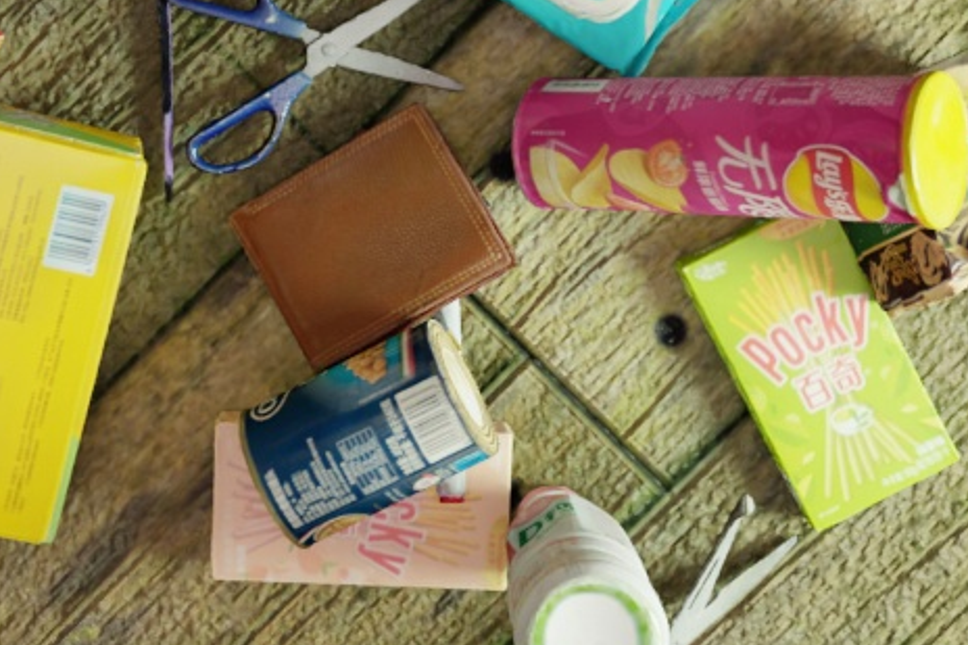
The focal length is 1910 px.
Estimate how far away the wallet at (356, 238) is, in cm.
99.4
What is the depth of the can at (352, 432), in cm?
95.2
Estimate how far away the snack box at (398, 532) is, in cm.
101.2
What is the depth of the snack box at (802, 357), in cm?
100.3
